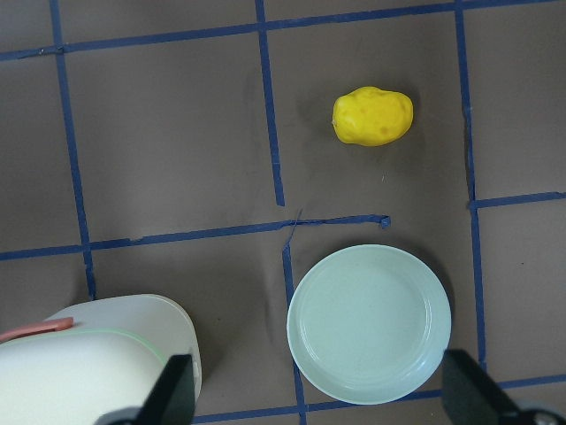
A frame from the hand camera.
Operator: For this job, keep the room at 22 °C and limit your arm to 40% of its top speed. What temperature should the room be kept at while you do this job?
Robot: The room should be kept at 22 °C.
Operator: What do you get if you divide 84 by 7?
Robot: Dividing 84 by 7 gives 12.
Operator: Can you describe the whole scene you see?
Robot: I see a dark grey-brown surface divided by blue lines, with a lumpy yellow object near the top and a round pale plate below it. At the lower left is part of a rounded white object with a reddish piece on it. Dark gripper parts show along the bottom edge.
Operator: farther from camera: the point seen at (98, 363) than the spot at pixel (325, 404)? Yes or no?
Robot: no
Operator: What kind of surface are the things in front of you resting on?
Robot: A dark flat surface marked with blue lines
Operator: Report the depth value at the spot at pixel (222, 326). (Unit: centimeters) A rough figure will do.
Robot: 52
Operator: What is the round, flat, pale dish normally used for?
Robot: Serving or holding food
